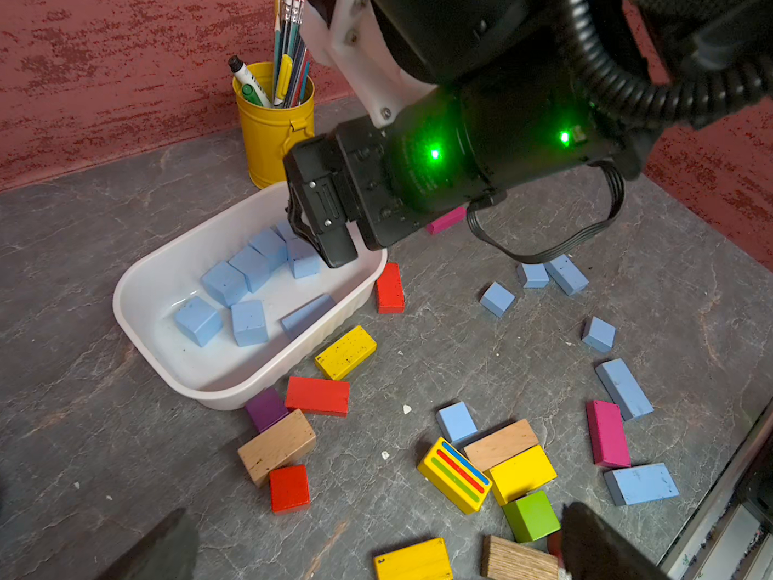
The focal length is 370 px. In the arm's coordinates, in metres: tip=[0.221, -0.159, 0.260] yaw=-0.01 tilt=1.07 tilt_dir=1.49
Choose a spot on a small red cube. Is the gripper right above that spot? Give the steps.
Small red cube: at (290, 486)
Going straight down, the gripper lands at: (341, 561)
Error right in the image: about -0.044 m
Error up in the image: about 0.047 m
Image right, in the arm's axes = (cos(yaw), sin(yaw)) = (cos(-0.01), sin(-0.01)) = (1.000, -0.010)
Image up, in the arm's axes = (-sin(yaw), cos(yaw)) = (0.010, 1.000)
Move = error right * image right + error up * image up = -0.044 * (1.000, -0.010) + 0.047 * (0.010, 1.000) = (-0.044, 0.047) m
Target = tip + move = (0.221, -0.159) + (-0.044, 0.047) = (0.177, -0.112) m
Length of the move = sqrt((-0.044)^2 + 0.047^2) = 0.064 m
Lined up (within 0.02 m)? 0.064 >= 0.02, so no
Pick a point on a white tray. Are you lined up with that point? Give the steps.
White tray: at (220, 375)
Going straight down, the gripper lands at: (341, 561)
Error right in the image: about -0.126 m
Error up in the image: about 0.146 m
Image right, in the arm's axes = (cos(yaw), sin(yaw)) = (cos(-0.01), sin(-0.01)) = (1.000, -0.010)
Image up, in the arm's axes = (-sin(yaw), cos(yaw)) = (0.010, 1.000)
Move = error right * image right + error up * image up = -0.126 * (1.000, -0.010) + 0.146 * (0.010, 1.000) = (-0.125, 0.147) m
Target = tip + move = (0.221, -0.159) + (-0.125, 0.147) = (0.096, -0.012) m
Length of the move = sqrt((-0.125)^2 + 0.147^2) = 0.193 m
Lined up (within 0.02 m)? 0.193 >= 0.02, so no
